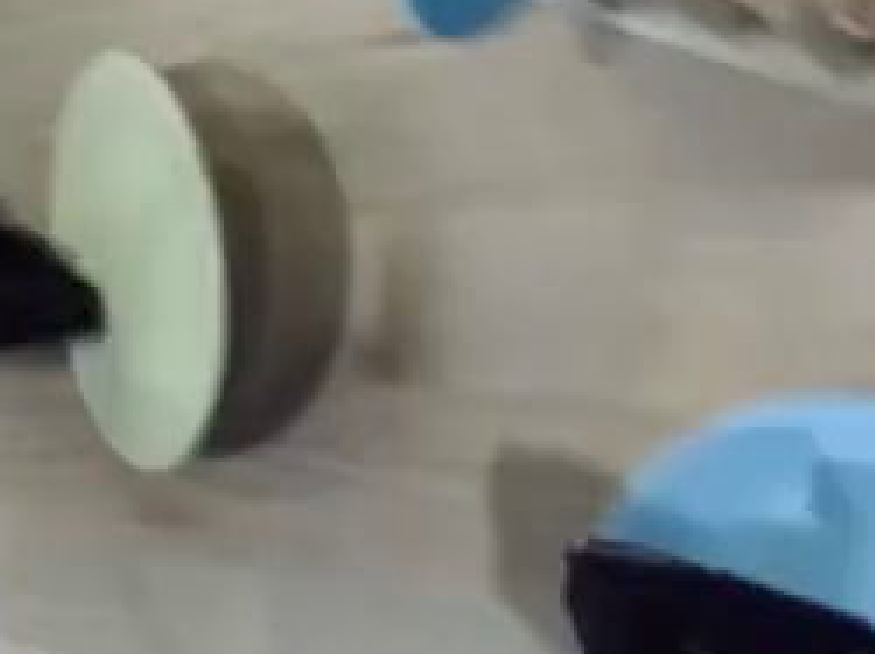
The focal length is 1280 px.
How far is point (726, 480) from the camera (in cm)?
29.1
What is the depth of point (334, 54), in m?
0.35
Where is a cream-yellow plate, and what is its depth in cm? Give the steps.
Pixel: (138, 236)
Edge pixels: (106, 54), (180, 467)
Span in pixels = √((180 − 106)² + (467 − 54)²) = 420 px
True span ≈ 11.7 cm
Distance from the camera = focal length × true span ÷ span in pixels = 1280 × 11.7 ÷ 420 = 35.7 cm
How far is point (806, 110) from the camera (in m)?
0.28
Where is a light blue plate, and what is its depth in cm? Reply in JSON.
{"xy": [848, 498], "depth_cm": 27.7}
